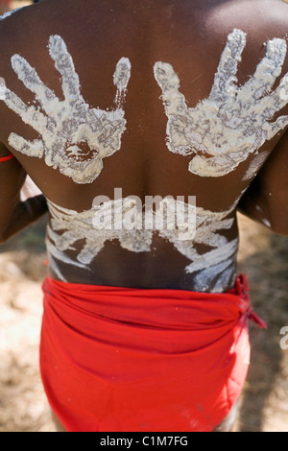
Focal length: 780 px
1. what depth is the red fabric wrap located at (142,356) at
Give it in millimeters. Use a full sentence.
The distance from the camera to the red fabric wrap located at (142,356) is 959 mm.
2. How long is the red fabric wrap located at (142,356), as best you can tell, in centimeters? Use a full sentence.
The estimate for the length of the red fabric wrap located at (142,356) is 26.0 cm.
